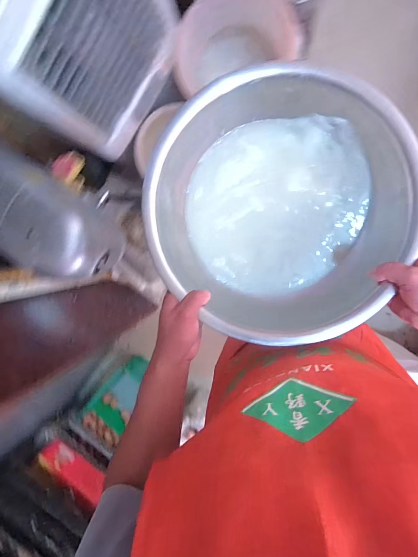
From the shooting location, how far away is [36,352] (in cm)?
83.5

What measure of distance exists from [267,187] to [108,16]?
1.972 ft

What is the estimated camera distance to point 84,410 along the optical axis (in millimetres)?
1453

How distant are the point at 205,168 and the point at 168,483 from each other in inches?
15.92

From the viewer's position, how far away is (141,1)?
749 millimetres

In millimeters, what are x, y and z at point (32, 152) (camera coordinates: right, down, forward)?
(-525, -376, 913)

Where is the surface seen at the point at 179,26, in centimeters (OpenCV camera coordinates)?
(-8.5, -75.8, 90.8)

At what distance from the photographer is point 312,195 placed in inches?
17.87

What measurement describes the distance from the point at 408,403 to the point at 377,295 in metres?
0.152

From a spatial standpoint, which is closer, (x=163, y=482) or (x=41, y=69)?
(x=163, y=482)

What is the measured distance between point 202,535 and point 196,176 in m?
0.426

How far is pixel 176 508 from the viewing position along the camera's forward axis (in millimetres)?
229

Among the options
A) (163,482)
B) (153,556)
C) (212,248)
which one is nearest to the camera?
(153,556)

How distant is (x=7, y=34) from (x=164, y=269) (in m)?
0.551

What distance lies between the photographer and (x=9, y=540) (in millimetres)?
856

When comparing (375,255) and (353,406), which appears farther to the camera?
(375,255)

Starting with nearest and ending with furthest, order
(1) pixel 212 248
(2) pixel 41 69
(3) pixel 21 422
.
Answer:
(1) pixel 212 248, (2) pixel 41 69, (3) pixel 21 422

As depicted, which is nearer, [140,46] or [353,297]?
[353,297]

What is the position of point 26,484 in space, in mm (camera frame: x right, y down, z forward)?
(-571, 652, 934)

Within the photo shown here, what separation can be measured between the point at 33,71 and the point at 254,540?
2.730ft

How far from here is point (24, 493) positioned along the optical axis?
916 mm

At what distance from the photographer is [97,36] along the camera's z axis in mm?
702

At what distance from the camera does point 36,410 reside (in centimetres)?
116.6
